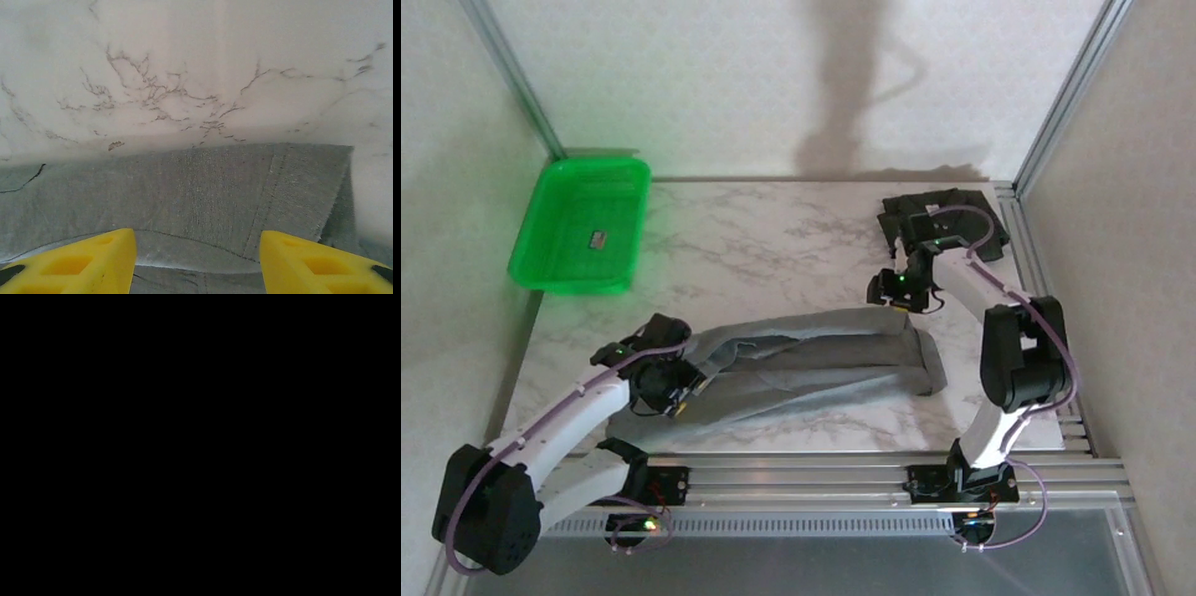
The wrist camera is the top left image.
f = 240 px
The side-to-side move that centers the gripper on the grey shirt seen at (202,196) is 3 millimetres right.
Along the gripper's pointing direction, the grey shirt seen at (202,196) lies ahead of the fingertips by 47 millimetres.
